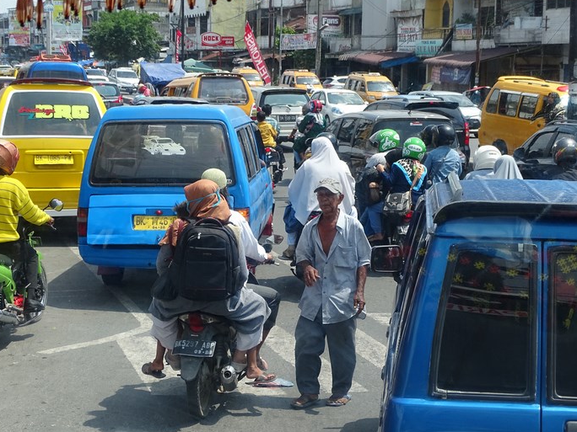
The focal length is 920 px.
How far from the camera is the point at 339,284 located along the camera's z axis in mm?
5931

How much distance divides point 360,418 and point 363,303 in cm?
74

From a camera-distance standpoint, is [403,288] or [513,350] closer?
[513,350]

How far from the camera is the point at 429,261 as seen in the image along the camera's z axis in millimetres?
3452

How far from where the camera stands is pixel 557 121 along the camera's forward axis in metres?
13.1

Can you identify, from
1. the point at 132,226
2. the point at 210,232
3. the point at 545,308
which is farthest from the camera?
the point at 132,226

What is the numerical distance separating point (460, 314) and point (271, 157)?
959 cm

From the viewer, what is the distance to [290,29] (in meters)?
59.3

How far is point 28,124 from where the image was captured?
39.2ft

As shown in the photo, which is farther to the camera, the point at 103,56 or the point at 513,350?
the point at 103,56

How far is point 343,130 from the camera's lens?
1497 cm

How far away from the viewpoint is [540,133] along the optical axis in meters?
13.0

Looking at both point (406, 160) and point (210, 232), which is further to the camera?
point (406, 160)

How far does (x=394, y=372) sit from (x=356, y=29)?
56567 millimetres

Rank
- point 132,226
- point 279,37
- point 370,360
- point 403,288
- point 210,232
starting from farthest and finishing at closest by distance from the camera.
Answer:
point 279,37, point 132,226, point 370,360, point 210,232, point 403,288

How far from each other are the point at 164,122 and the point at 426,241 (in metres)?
5.71

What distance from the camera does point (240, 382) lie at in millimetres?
6634

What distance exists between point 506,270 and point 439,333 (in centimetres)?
34

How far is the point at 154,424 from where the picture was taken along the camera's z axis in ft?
19.0

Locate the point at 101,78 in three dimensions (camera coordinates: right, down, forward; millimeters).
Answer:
(-7176, -5281, 35228)

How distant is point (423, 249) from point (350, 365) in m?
2.58

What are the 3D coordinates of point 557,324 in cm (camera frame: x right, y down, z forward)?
(99, 40, 339)

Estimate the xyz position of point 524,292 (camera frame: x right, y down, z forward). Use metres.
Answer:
(0.87, 0.28, 3.40)
